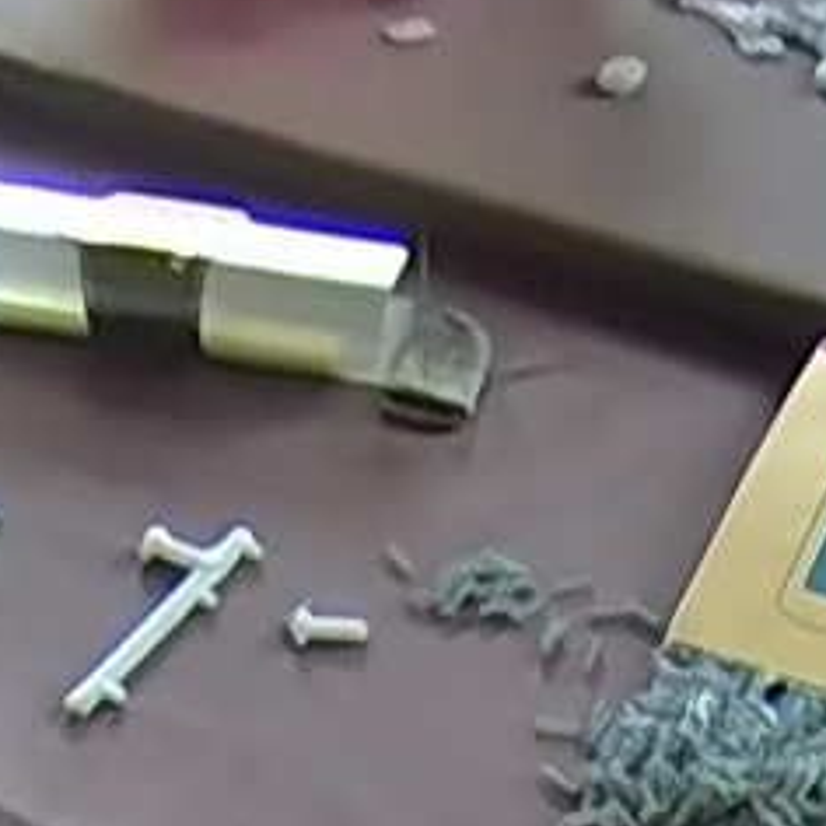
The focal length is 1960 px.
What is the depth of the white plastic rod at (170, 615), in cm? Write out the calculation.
Edges: (244, 525), (66, 714)
True span ≈ 6.8 cm
Span in the image = √((244 - 66)² + (714 - 525)²) = 260 px
Depth = focal length · true span / span in the image = 1960 · 6.8 / 260 = 51.3 cm
